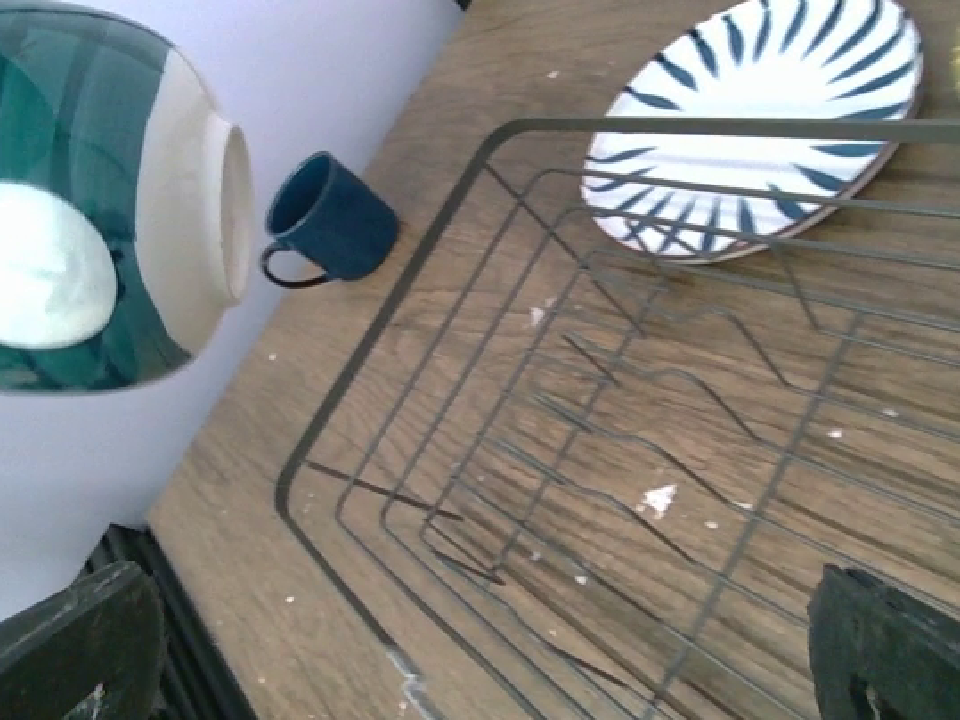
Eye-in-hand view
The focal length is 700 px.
**How far off is the striped plate @ column 825, row 49 from the hand's fingertips in m? Round it. Use a full sentence.**
Measured at the fingertips, my distance to the striped plate @ column 825, row 49 is 0.43m.

**lateral delta fingertips to the bowl @ column 81, row 186
I need it in m. Round it. Use a full sentence.**
The lateral offset of the bowl @ column 81, row 186 from the gripper fingertips is 0.10m to the left.

**How much further along its pointing direction must the tool tip go to reach the level of the bowl @ column 81, row 186 in m? Round it. Use a full sentence.**
The axial distance from the jaws to the bowl @ column 81, row 186 is 0.09m.

**As viewed from the wrist camera, by how much is the bowl @ column 81, row 186 above or below the gripper's line in m? Round it. Use a full sentence.**
In the gripper's frame, the bowl @ column 81, row 186 sits relative to its pointing line, up or down, at 0.04m up.

